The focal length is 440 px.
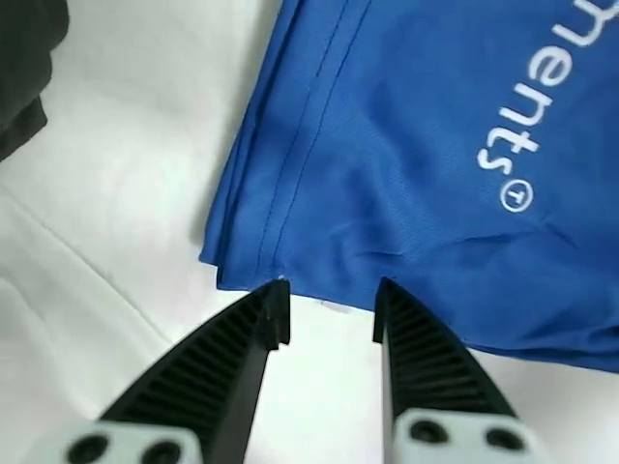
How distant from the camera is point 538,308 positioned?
17.4 centimetres

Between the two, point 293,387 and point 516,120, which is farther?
point 293,387

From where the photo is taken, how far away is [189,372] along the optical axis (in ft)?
0.305

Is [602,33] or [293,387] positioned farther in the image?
[293,387]

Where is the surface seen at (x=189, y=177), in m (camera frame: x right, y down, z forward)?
(-0.045, -0.021, 0.165)

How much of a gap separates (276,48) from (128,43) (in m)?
0.050

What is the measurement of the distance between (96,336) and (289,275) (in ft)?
0.311

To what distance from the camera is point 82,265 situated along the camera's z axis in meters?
0.180

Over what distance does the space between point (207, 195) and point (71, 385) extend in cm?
11.9

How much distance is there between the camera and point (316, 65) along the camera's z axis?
140 mm

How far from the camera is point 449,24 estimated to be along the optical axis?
139 millimetres

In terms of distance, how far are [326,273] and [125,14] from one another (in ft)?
0.371

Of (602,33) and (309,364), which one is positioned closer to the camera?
(602,33)

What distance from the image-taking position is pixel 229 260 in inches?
6.42

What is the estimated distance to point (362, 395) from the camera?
0.213 m

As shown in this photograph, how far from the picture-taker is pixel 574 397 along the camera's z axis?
0.216 m

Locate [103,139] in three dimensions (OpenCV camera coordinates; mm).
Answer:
(-75, -33, 159)

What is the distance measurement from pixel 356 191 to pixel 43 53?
0.107 metres

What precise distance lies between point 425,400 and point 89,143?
142mm

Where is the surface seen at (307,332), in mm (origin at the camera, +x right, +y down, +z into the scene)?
(-1, 45, 196)

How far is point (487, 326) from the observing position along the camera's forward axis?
0.176m
